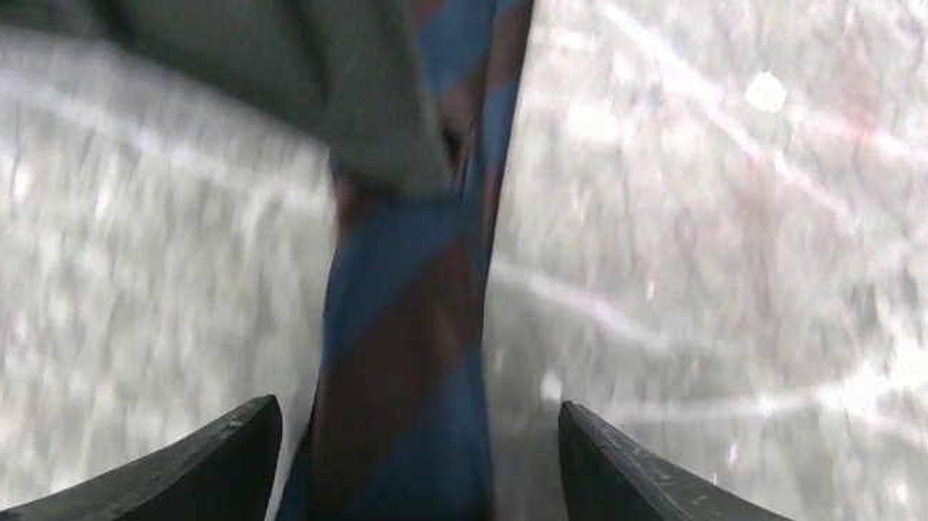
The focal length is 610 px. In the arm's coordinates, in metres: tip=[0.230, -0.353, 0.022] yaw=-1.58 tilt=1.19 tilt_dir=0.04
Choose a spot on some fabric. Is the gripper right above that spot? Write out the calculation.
Fabric: pixel (388, 484)
Going straight down, the gripper lands at: (423, 421)
Error right in the picture ≈ -0.005 m
Error up in the picture ≈ -0.018 m
Picture right, in the arm's axes = (cos(yaw), sin(yaw)) = (cos(-1.58), sin(-1.58)) = (-0.009, -1.000)
Picture up, in the arm's axes = (-sin(yaw), cos(yaw)) = (1.000, -0.009)
Move = error right * picture right + error up * picture up = -0.005 * (-0.009, -1.000) + (-0.018) * (1.000, -0.009) = (-0.018, 0.005) m
Goal = tip + move = (0.230, -0.353) + (-0.018, 0.005) = (0.212, -0.348) m
Length of the move = sqrt((-0.018)^2 + 0.005^2) = 0.019 m
Lined up (within 0.02 m)? 0.019 < 0.02, so yes
